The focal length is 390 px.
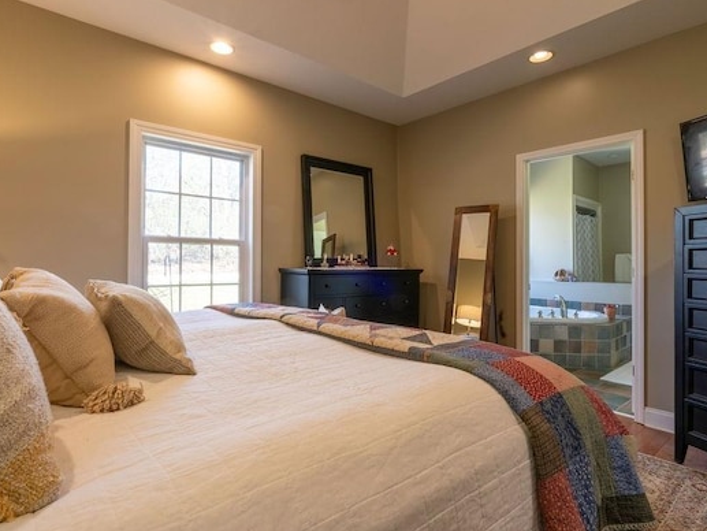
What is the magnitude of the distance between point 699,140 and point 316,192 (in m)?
2.68

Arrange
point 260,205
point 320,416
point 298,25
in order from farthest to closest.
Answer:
point 260,205
point 298,25
point 320,416

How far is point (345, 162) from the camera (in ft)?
12.5

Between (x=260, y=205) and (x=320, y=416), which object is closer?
(x=320, y=416)

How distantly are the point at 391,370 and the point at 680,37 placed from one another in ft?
10.0

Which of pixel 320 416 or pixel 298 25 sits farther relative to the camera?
pixel 298 25

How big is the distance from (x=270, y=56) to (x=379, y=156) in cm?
166

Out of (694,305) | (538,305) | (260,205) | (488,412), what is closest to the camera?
(488,412)

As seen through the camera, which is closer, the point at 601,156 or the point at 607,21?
the point at 607,21

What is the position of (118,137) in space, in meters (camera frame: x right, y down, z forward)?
(-1.56, -0.85, 2.52)

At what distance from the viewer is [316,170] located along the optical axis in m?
3.55

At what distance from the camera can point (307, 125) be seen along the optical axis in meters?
3.50

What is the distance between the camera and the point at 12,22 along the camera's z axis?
217 cm

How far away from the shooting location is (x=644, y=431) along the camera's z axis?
262cm

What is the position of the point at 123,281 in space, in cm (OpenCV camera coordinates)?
(-154, 10, 256)

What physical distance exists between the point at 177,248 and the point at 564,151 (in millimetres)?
3075

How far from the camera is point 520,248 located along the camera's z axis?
11.0 ft

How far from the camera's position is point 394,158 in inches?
169

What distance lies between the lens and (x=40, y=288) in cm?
97

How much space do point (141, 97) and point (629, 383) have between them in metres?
4.68

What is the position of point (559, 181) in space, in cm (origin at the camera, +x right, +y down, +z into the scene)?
(293, -120, 558)

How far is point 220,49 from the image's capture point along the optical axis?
8.83 ft

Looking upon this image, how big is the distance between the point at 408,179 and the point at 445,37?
150 centimetres
